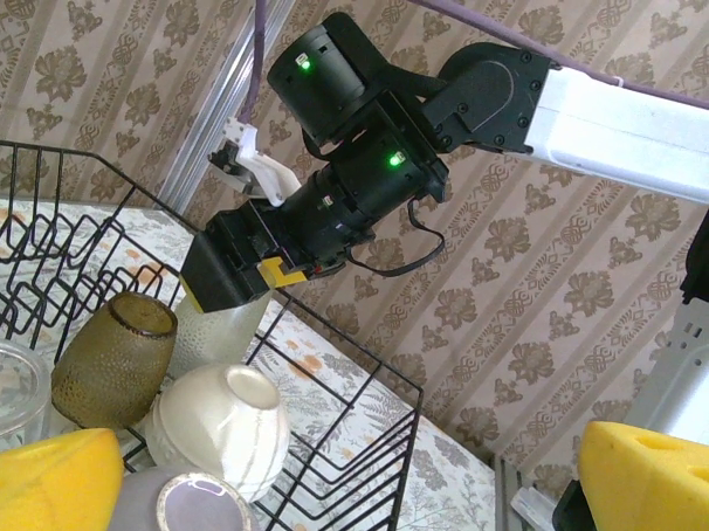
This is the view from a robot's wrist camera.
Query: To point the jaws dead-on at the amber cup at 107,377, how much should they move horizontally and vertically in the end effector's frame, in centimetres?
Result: It's 15.7 centimetres left and 11.7 centimetres down in the gripper's frame.
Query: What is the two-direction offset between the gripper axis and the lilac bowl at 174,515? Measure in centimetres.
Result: Shift 8.2 centimetres left and 12.6 centimetres down.
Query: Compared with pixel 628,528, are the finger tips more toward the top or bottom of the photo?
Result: The finger tips are closer to the top edge than pixel 628,528.
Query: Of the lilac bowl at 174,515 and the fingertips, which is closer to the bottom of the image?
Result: The lilac bowl at 174,515 is nearer the bottom of the image than the fingertips.
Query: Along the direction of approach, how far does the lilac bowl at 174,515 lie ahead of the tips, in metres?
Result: It's 0.078 metres.
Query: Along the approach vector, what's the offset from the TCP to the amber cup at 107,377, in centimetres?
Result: Something like 17.4 centimetres.
